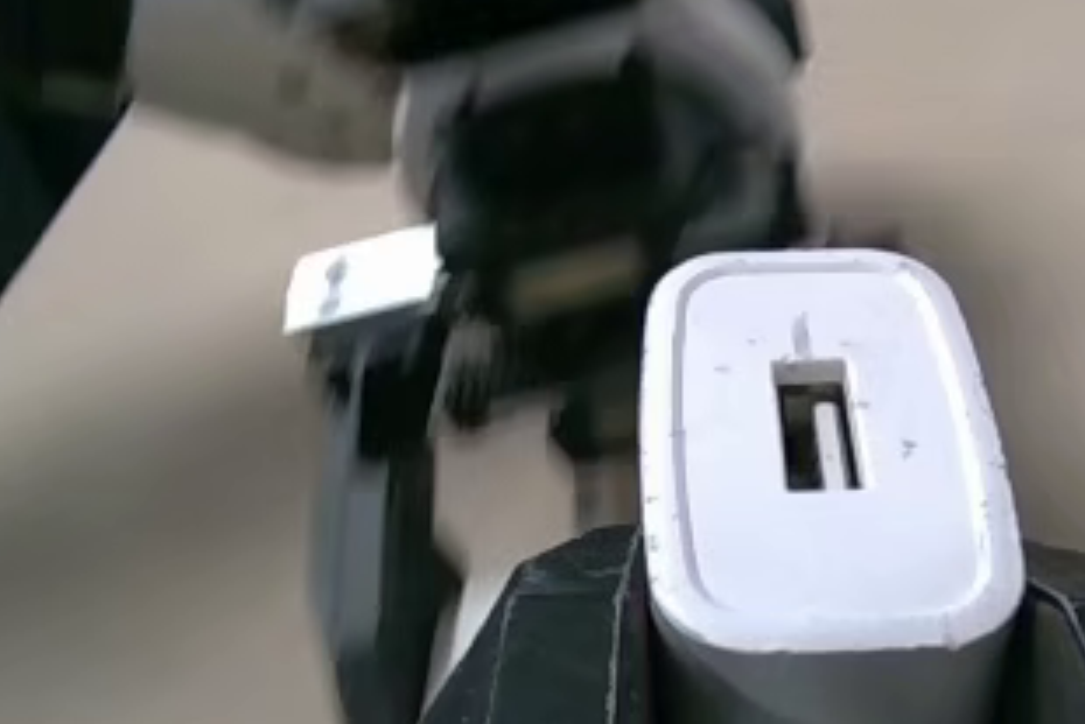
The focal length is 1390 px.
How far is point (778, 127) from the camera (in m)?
0.21
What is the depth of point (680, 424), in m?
0.09
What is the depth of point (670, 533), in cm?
8.5
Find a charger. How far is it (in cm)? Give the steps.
Location: (834, 561)
Endpoints: (664, 636), (1013, 614)
Size in pixels = sqrt((1013 - 664)**2 + (636 - 614)**2) = 350 px
Physical size ~ 2.0 cm
Distance = focal length * physical size / size in pixels = 1390 * 2.0 / 350 = 7.9 cm
